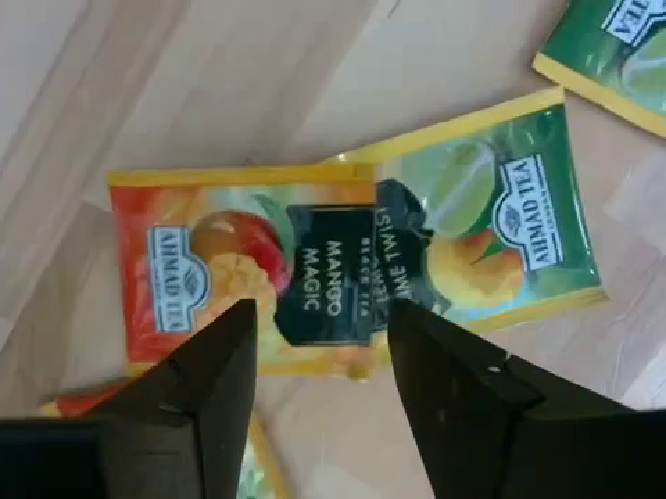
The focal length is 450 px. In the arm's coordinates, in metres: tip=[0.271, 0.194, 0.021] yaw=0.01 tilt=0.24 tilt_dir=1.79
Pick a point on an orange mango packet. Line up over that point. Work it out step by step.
Orange mango packet: pixel (243, 262)
Spot straight below the gripper: (329, 300)
Offset right in the picture ≈ -0.025 m
Offset up in the picture ≈ 0.011 m
Picture right, in the arm's axes = (cos(yaw), sin(yaw)) = (cos(0.01), sin(0.01)) = (1.000, 0.010)
Picture up, in the arm's axes = (-sin(yaw), cos(yaw)) = (-0.010, 1.000)
Move = offset right × picture right + offset up × picture up = -0.025 × (1.000, 0.010) + 0.011 × (-0.010, 1.000) = (-0.025, 0.011) m
Goal = tip + move = (0.271, 0.194) + (-0.025, 0.011) = (0.246, 0.205) m
Length of the move = √((-0.025)² + 0.011²) = 0.027 m
Lined up to begin with (within 0.02 m)? 0.027 ≥ 0.02, so no
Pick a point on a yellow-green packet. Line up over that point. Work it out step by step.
Yellow-green packet: pixel (493, 222)
Spot straight below the gripper: (329, 300)
Offset right in the picture ≈ 0.046 m
Offset up in the picture ≈ 0.024 m
Picture right, in the arm's axes = (cos(yaw), sin(yaw)) = (cos(0.01), sin(0.01)) = (1.000, 0.010)
Picture up, in the arm's axes = (-sin(yaw), cos(yaw)) = (-0.010, 1.000)
Move = offset right × picture right + offset up × picture up = 0.046 × (1.000, 0.010) + 0.024 × (-0.010, 1.000) = (0.046, 0.024) m
Goal = tip + move = (0.271, 0.194) + (0.046, 0.024) = (0.317, 0.218) m
Length of the move = √(0.046² + 0.024²) = 0.052 m
Lined up to begin with (within 0.02 m)? 0.052 ≥ 0.02, so no
